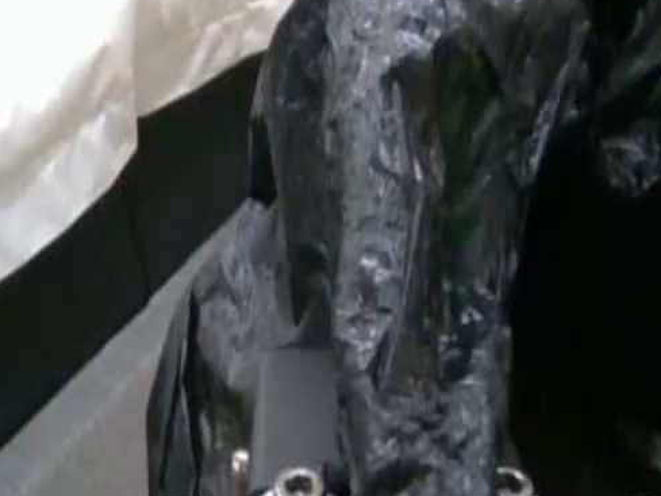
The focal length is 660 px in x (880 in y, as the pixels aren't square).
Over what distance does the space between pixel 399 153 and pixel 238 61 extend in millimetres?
602

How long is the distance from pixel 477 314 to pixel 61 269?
1.431ft

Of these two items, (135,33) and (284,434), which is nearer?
(284,434)

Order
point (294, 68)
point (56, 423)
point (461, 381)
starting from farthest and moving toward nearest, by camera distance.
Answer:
1. point (56, 423)
2. point (294, 68)
3. point (461, 381)

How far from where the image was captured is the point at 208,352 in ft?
0.48

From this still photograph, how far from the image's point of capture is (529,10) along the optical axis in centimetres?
11.6

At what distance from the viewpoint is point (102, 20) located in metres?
0.42

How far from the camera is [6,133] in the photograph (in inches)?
14.61

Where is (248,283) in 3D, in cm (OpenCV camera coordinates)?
(-1.8, 0.6, 14.5)

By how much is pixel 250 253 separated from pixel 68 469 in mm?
363

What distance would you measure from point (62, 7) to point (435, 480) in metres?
0.37

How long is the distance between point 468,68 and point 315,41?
0.03 metres

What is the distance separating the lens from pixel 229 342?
143 mm

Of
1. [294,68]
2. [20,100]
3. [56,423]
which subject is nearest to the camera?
[294,68]

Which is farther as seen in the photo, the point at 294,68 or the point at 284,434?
the point at 294,68

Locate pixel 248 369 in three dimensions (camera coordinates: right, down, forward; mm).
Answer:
(-17, 19, 135)

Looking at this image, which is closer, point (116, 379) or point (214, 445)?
point (214, 445)

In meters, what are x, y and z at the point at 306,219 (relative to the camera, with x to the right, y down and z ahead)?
(-0.005, -0.004, 0.127)

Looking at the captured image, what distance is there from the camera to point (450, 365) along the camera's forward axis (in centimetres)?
9.9

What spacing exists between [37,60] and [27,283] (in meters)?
0.12

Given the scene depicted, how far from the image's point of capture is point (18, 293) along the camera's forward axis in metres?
0.44

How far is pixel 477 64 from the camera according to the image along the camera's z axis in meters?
0.11

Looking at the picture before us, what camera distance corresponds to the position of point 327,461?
0.340 ft
